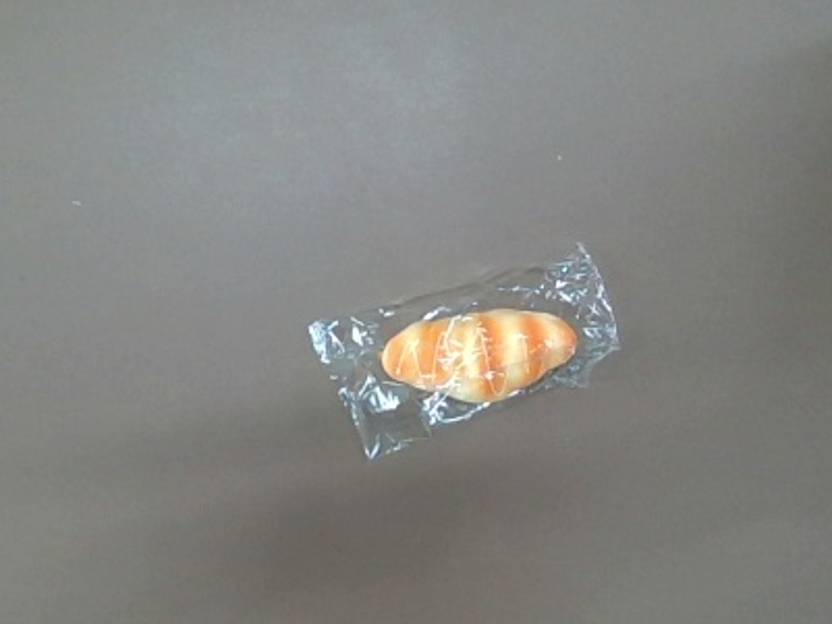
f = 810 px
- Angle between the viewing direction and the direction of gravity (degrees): 6
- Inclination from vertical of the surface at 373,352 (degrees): 78
